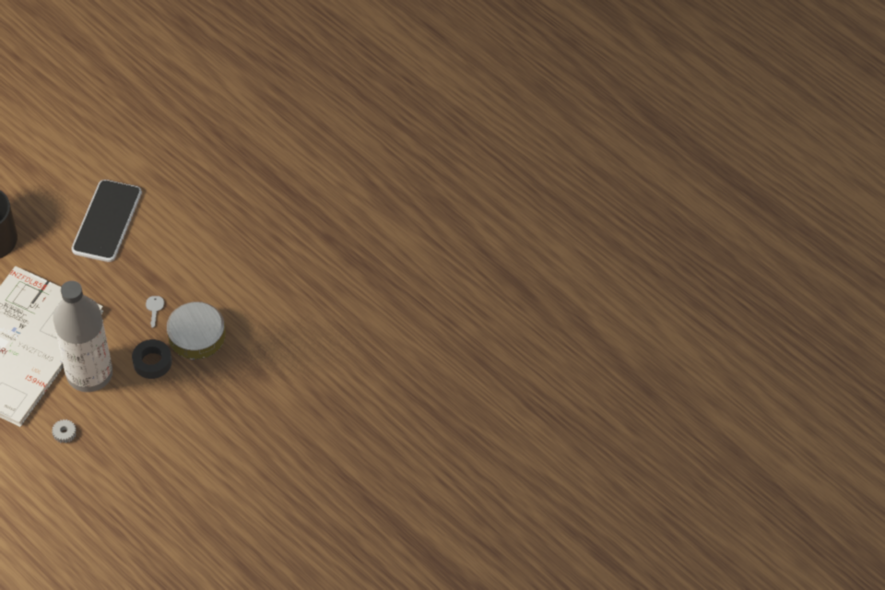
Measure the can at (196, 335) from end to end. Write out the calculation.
Actual size ≈ 8.9 cm
Edges: (196, 301), (196, 359)
Size in pixels = 359 − 301 = 58 px
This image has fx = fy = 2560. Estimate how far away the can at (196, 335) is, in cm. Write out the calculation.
Depth = focal length × actual size / size in pixels = 2560 × 8.9 / 58 = 392.8 cm
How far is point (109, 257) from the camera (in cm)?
387.6
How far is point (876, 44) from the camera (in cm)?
411.3
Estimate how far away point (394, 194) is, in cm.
395.0
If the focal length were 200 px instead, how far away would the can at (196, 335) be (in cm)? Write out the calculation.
Depth = focal length × actual size / size in pixels = 200 × 8.9 / 58 = 30.7 cm
